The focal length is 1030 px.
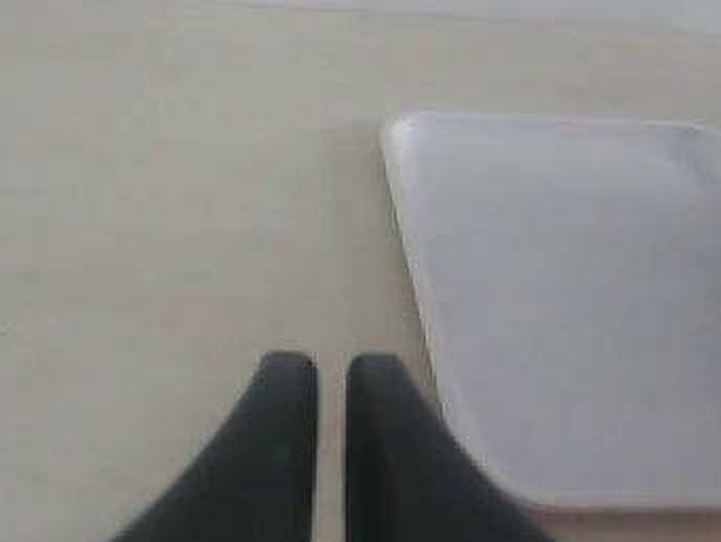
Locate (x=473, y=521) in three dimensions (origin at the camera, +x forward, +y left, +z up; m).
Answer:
(0.077, -0.008, -0.018)

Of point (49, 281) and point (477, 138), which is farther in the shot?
point (477, 138)

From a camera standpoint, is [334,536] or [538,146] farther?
[538,146]

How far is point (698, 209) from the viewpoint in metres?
0.519

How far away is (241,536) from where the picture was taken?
7.6 centimetres

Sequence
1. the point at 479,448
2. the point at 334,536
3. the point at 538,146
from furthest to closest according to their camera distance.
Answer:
the point at 538,146, the point at 479,448, the point at 334,536

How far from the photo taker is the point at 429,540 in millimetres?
74

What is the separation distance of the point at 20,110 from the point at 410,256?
0.220 metres

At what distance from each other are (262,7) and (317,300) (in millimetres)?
305

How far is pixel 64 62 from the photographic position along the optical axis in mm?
576

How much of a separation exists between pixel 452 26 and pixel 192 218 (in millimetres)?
285

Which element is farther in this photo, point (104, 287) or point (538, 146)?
point (538, 146)

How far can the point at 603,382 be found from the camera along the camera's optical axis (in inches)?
16.07

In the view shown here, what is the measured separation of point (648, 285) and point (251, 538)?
1.343ft

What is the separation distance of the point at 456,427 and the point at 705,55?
1.328 feet

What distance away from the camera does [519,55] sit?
647 mm

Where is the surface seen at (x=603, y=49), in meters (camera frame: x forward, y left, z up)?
(0.670, -0.159, 0.144)

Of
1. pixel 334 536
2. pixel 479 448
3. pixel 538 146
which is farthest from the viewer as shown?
pixel 538 146

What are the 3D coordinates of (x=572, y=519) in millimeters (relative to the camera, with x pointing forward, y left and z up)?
(353, -70, -82)

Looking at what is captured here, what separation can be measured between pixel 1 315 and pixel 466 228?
0.682ft

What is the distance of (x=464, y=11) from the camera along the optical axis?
68.9 centimetres

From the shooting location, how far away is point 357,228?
474 millimetres

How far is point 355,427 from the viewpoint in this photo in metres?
0.094
